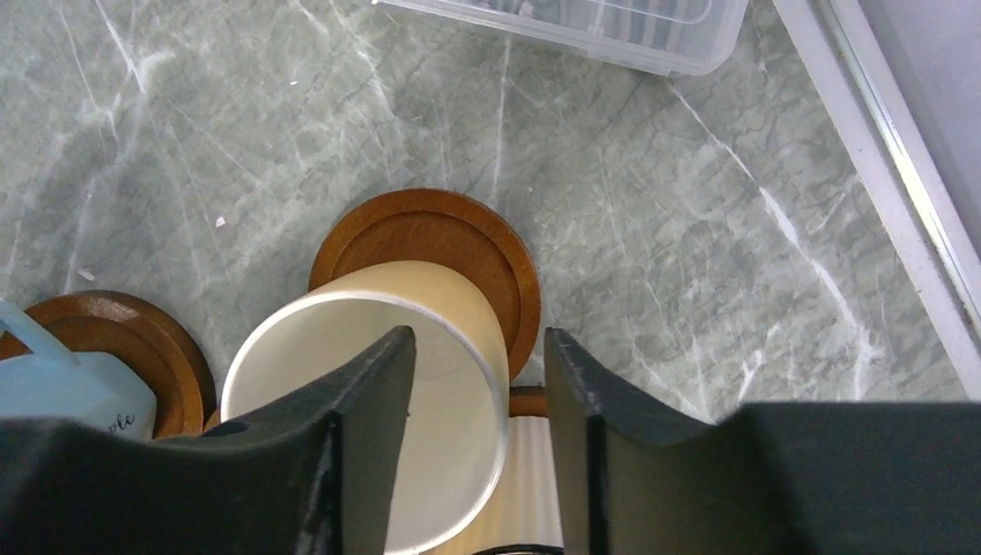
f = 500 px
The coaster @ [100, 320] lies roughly 8.4 in from the fingertips.
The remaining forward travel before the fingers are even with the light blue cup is 0.6 in.
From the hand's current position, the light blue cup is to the left.
